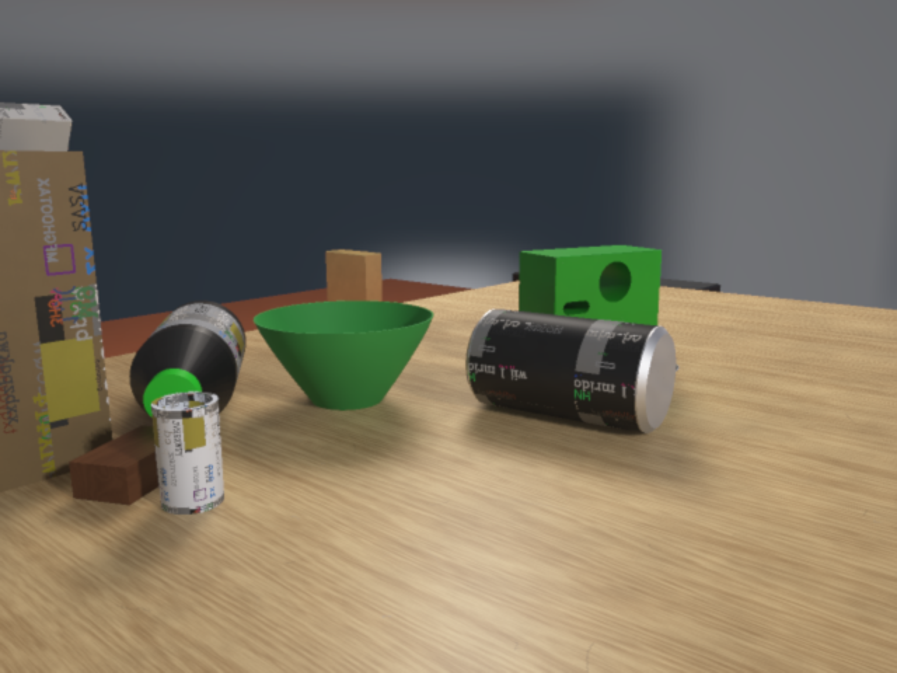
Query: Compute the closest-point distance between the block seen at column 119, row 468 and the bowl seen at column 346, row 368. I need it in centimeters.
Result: 8.6
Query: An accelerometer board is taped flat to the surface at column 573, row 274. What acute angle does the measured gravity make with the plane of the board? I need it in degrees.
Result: 0
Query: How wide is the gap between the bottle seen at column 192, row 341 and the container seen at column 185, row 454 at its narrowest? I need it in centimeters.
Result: 5.6
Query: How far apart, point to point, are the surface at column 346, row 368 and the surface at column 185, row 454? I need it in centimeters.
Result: 14.7
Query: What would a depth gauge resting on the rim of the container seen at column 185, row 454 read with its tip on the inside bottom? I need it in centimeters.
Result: 4.5
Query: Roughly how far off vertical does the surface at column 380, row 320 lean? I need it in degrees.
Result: 29
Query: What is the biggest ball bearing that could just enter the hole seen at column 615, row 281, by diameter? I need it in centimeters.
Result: 3.1
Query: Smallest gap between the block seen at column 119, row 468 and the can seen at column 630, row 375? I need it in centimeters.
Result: 17.5
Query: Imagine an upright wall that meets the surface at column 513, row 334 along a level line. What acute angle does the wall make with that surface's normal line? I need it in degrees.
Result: 45
